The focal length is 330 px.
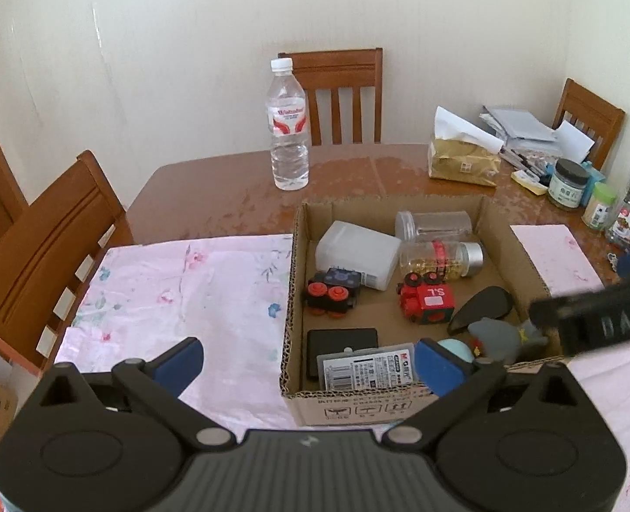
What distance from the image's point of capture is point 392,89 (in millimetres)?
1159

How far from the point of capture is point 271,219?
0.49 meters

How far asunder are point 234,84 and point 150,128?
42.7 centimetres

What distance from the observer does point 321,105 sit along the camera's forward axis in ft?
3.82

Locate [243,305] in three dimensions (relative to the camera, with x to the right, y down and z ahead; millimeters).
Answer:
(-83, 58, 369)

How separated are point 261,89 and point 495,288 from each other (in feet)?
3.78

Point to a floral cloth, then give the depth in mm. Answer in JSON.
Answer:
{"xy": [181, 293], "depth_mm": 387}

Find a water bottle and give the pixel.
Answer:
[289,128]

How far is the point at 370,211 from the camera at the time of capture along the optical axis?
398 millimetres

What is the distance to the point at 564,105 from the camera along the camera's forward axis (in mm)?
1028

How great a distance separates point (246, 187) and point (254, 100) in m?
0.80

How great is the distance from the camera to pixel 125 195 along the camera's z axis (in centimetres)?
142.9

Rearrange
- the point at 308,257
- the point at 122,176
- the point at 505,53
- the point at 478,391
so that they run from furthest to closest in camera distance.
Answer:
the point at 122,176
the point at 505,53
the point at 308,257
the point at 478,391

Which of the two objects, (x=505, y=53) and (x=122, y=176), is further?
(x=122, y=176)

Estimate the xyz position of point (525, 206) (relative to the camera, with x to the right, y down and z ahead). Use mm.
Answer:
(375, -90, 486)

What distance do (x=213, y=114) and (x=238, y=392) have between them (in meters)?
1.21

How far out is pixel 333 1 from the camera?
916 mm

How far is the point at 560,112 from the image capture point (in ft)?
3.50

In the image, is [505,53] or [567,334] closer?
[567,334]
